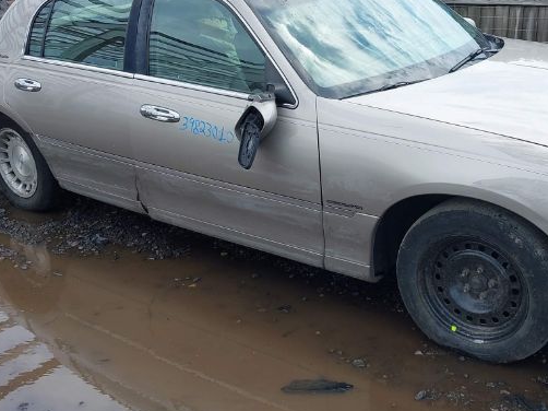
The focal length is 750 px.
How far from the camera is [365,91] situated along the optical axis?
354cm

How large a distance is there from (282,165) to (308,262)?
526mm

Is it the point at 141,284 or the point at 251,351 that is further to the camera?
the point at 141,284

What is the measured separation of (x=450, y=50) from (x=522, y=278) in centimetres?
156

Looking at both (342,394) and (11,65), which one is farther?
(11,65)

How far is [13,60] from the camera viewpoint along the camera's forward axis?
4.98 metres

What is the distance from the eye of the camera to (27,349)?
3839 mm

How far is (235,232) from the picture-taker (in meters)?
4.00

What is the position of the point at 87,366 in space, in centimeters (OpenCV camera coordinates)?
(-88, 76, 365)

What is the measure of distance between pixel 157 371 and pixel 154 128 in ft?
4.29

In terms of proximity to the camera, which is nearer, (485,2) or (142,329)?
(142,329)

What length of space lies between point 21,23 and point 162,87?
149 centimetres

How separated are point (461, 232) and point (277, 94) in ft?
3.60

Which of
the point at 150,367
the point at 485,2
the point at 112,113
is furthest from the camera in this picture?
the point at 485,2

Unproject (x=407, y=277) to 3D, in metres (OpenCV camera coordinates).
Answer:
(0.62, 0.33, 3.42)

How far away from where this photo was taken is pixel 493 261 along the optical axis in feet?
10.3

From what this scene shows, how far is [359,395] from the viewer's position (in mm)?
3255

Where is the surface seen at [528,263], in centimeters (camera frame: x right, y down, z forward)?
(104, 24, 299)

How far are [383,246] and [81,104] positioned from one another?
206 cm

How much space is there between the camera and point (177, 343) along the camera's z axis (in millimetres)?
3777

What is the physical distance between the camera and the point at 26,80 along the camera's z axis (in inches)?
191

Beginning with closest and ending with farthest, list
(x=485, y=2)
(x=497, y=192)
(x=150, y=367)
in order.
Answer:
(x=497, y=192) → (x=150, y=367) → (x=485, y=2)

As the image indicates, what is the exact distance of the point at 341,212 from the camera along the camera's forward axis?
3478 millimetres
